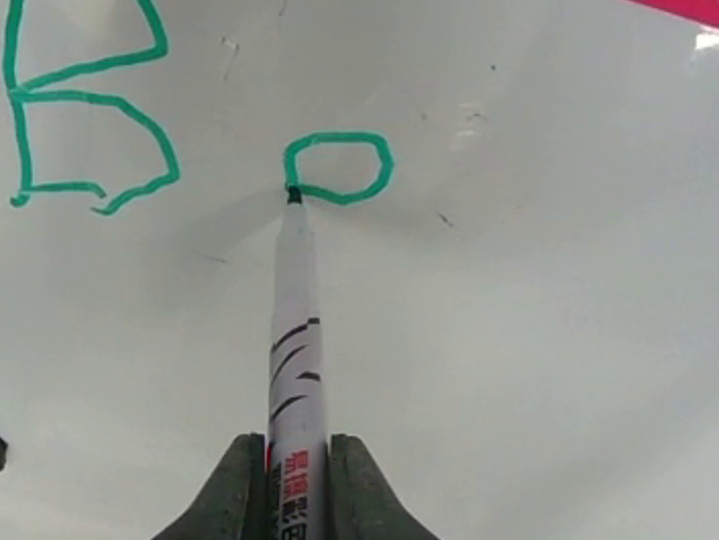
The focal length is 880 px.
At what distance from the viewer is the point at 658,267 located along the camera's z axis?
0.191m

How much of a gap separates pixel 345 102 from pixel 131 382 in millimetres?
103

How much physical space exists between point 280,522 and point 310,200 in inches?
3.50

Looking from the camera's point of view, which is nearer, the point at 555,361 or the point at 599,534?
the point at 555,361

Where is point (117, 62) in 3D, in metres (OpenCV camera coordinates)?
(-0.048, -0.041, 0.175)

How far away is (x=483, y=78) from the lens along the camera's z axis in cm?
16.9

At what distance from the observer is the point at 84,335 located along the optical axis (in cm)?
22.4

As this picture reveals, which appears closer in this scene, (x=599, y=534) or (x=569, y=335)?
(x=569, y=335)

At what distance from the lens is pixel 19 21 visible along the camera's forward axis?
17.1 cm

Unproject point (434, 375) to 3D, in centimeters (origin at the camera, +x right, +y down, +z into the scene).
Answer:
(1.8, 2.6, 21.7)

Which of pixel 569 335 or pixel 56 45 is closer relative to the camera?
pixel 56 45

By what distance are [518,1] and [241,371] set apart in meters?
0.114

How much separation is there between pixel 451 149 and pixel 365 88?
0.83 inches

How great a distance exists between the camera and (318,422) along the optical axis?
0.132 m

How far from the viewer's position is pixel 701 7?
0.515ft

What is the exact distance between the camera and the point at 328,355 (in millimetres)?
217

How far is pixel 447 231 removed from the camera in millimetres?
191

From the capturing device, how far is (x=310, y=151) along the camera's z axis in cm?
18.2

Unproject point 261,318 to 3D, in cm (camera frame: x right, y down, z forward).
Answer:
(-2.4, 1.2, 21.2)

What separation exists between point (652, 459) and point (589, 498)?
0.073ft

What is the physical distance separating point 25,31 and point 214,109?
39mm

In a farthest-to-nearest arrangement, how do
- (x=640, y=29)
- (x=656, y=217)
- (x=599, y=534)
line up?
1. (x=599, y=534)
2. (x=656, y=217)
3. (x=640, y=29)

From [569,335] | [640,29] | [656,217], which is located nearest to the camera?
[640,29]
